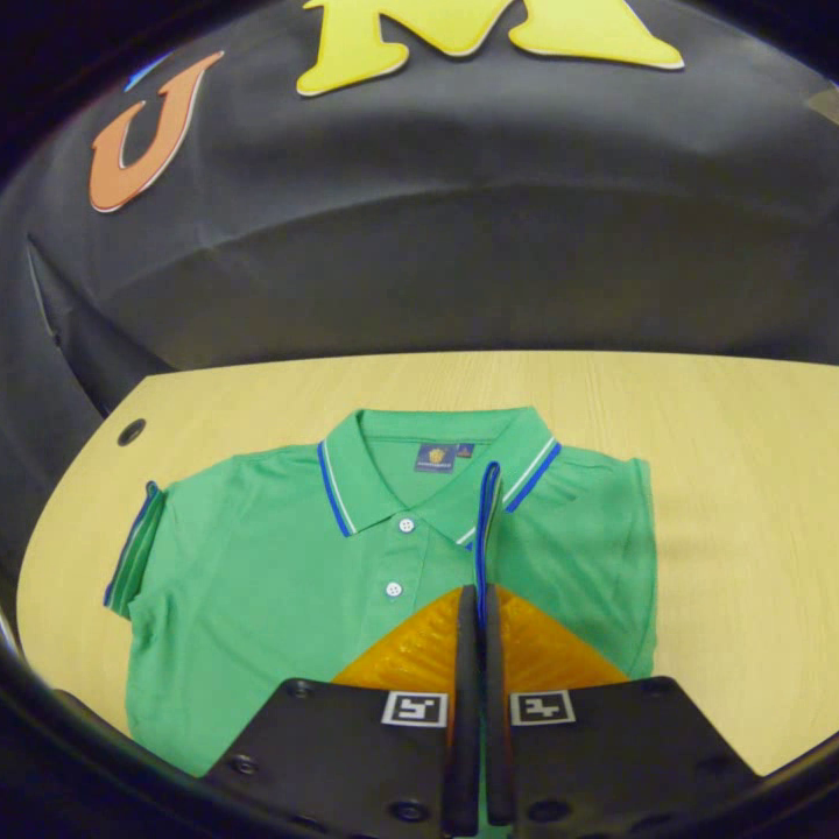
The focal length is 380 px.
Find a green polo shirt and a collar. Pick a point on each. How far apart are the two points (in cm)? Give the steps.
Green polo shirt: pixel (294, 549), depth ≈ 21.3 cm
Collar: pixel (512, 435), depth ≈ 27.0 cm
Offset in the image plane ≈ 16.7 cm
Depth offset = 27.0 - 21.3 = 5.7 cm
Straight-line distance = √(offset in the image plane² + depth offset²) = √(16.7² + 5.7²) = 17.6 cm
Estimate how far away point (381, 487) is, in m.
0.245
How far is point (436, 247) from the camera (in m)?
0.295
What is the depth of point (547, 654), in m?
0.089
